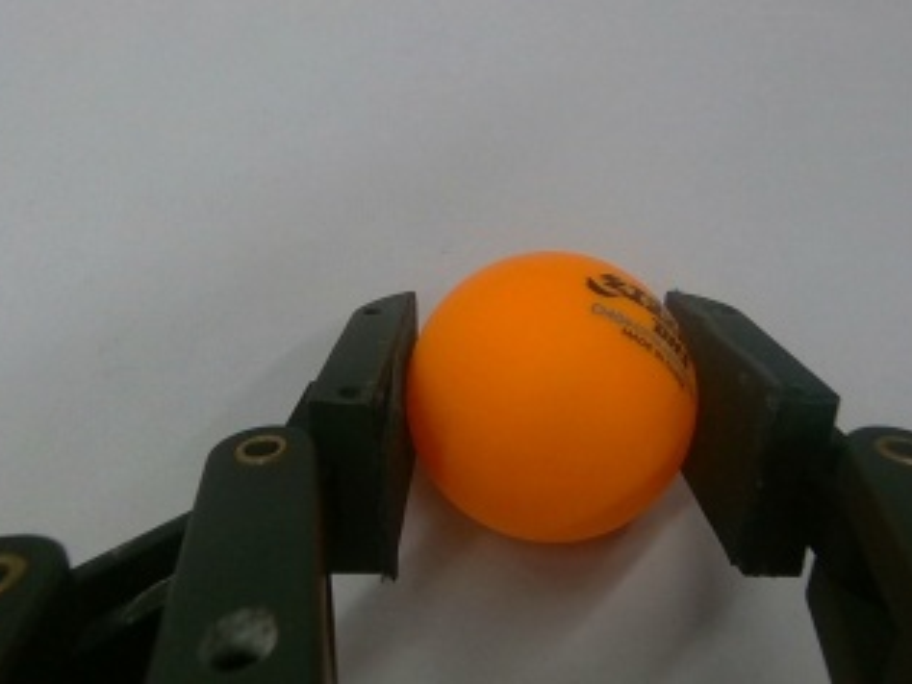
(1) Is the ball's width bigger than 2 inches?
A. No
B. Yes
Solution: A
